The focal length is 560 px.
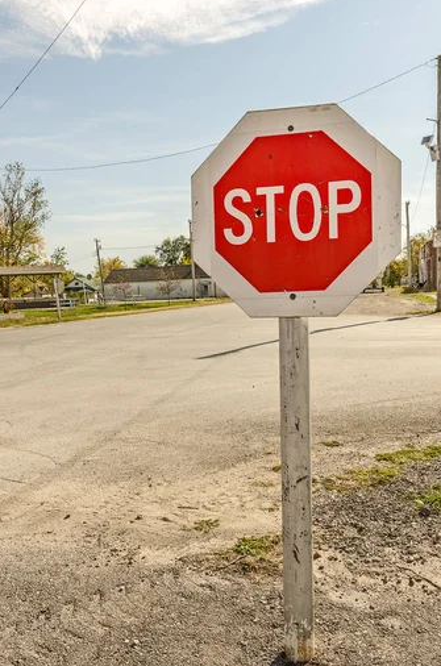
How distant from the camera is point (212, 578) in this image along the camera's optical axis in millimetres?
2724

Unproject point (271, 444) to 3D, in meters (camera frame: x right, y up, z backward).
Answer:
(0.47, -1.01, -5.13)

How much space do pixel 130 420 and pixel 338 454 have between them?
252 centimetres

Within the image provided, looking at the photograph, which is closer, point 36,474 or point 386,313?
point 36,474

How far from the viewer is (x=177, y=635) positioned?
2273 millimetres

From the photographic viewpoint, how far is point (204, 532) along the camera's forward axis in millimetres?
3272

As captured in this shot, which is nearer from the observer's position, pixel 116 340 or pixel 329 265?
pixel 329 265

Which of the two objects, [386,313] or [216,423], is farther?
[386,313]

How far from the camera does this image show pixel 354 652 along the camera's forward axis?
7.02ft

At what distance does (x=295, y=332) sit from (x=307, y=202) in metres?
0.46

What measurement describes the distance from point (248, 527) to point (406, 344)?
964 centimetres

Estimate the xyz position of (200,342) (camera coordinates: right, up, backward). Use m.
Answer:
(-0.50, -0.25, -14.28)

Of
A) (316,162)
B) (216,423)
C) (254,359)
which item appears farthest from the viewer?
(254,359)

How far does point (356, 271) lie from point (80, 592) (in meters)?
1.96

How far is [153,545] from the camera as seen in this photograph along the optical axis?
3121mm

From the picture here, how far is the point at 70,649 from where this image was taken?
2.21 meters

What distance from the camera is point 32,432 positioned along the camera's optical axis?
5.86 meters

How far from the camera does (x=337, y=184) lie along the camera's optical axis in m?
1.96

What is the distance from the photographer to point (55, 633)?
233 cm

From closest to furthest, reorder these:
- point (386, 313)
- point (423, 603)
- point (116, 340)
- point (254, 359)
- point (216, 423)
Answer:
point (423, 603) < point (216, 423) < point (254, 359) < point (116, 340) < point (386, 313)

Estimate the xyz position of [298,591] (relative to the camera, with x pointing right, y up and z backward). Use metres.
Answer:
(0.29, -0.97, -2.09)

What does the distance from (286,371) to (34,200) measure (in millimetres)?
59224

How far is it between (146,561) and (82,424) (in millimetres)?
3392
